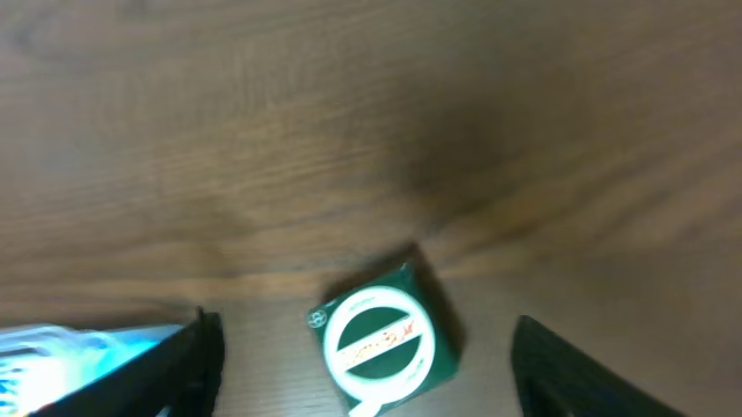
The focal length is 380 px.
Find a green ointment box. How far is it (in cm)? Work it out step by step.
Location: (387, 353)
Opposite edges: (328, 370), (435, 318)
Size in the image = sqrt((435 - 328)**2 + (370 - 318)**2) = 119 px
Physical size ~ 6.2 cm
Distance = focal length * physical size / size in the image = 380 * 6.2 / 119 = 19.8 cm
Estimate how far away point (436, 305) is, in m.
0.215
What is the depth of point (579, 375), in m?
0.066
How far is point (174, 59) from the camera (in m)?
0.278
